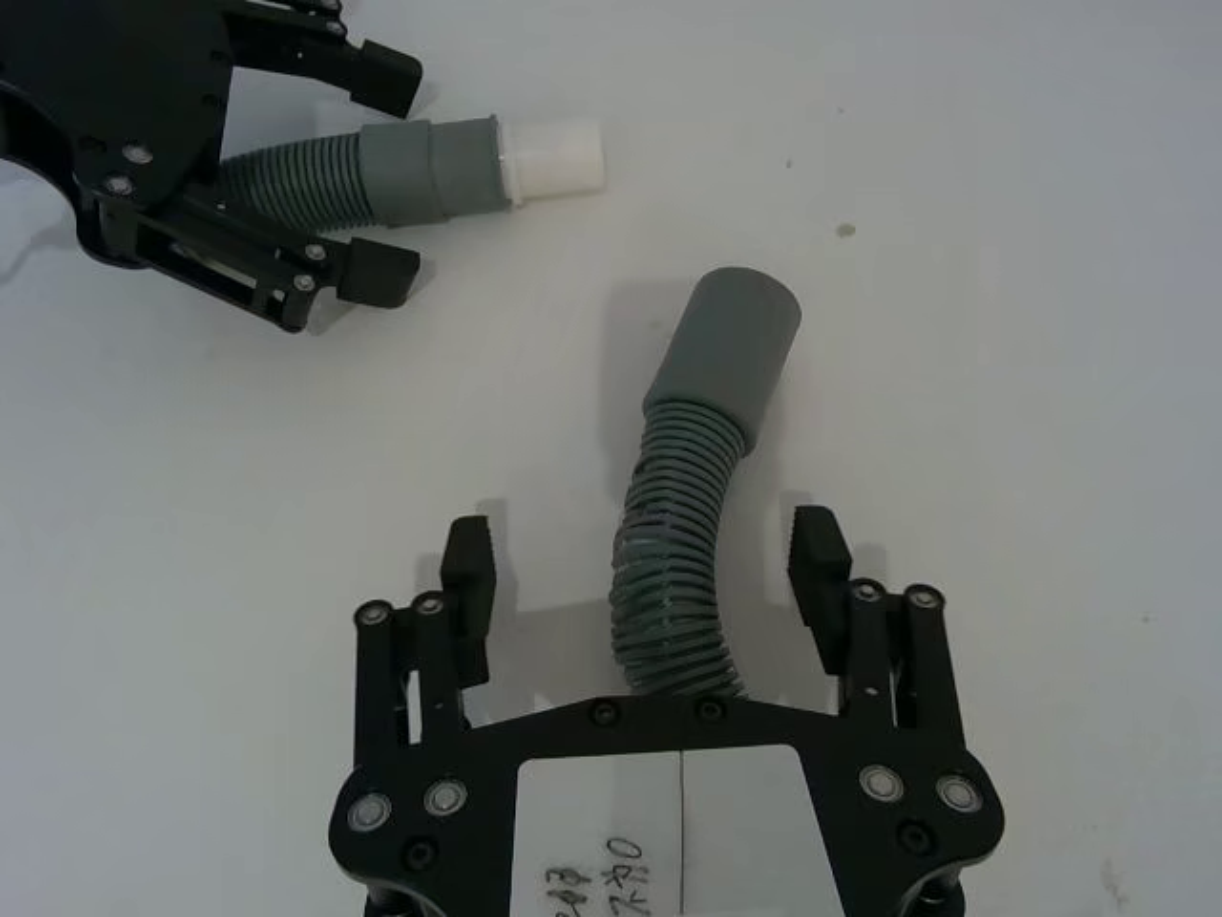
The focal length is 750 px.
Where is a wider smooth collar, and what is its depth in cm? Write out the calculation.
Location: (736, 352)
Endpoints: (674, 332), (779, 372)
Size in the image = √((779 − 674)² + (372 − 332)²) = 112 px
Physical size ≈ 2.4 cm
Distance from the camera = focal length × physical size ÷ size in the image = 750 × 2.4 ÷ 112 = 16.1 cm
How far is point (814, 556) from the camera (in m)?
0.154
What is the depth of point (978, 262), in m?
0.179
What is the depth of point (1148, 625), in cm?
14.6
